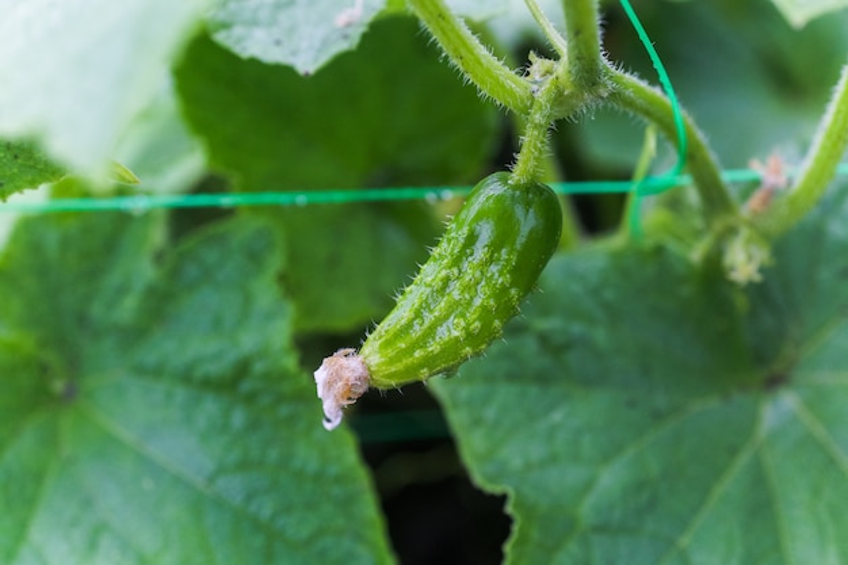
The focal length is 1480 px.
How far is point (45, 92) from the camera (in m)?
0.228
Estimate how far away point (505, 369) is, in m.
0.361
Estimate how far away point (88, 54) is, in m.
0.227
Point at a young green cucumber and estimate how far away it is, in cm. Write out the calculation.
Position in the image: (454, 294)
Opposite edges: (324, 424), (554, 194)
Apparent span = √((554 - 324)² + (424 - 194)²) = 325 px
Physical span ≈ 6.2 cm
Distance = focal length · physical span / apparent span = 1480 · 6.2 / 325 = 28.2 cm
